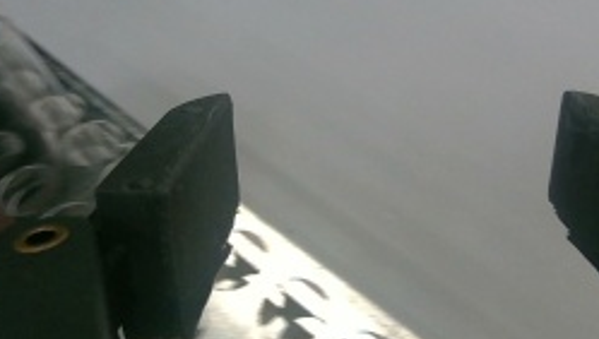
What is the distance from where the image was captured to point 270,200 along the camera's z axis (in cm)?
24.7

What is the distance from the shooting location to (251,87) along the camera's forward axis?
0.290 m

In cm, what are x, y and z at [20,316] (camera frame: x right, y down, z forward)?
(-3.0, 1.6, 6.0)

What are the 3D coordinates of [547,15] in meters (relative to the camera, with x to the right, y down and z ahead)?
(0.150, -0.093, 0.296)

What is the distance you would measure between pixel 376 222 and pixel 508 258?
0.192 ft

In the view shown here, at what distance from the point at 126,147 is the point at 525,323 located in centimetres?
16.1

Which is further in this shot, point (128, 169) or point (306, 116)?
point (306, 116)

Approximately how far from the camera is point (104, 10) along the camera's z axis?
345mm

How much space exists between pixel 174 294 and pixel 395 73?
0.753 ft

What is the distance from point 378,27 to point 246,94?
0.297 ft

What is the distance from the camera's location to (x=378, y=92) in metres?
0.277

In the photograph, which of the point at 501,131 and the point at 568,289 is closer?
the point at 568,289

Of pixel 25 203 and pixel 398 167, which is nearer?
pixel 25 203

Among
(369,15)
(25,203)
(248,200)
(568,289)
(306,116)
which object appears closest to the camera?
(25,203)

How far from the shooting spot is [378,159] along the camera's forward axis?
0.252 metres

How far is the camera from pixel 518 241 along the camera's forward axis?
0.717 ft

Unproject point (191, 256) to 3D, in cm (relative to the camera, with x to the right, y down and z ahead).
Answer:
(-1.6, 1.3, 8.1)

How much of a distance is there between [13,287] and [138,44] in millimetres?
280

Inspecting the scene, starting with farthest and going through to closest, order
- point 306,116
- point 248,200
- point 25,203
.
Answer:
point 306,116 > point 248,200 > point 25,203

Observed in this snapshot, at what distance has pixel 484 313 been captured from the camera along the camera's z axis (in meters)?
0.204

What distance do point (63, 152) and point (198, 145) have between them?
0.114m

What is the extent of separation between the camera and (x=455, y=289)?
0.692ft

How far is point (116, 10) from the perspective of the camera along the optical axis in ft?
1.126
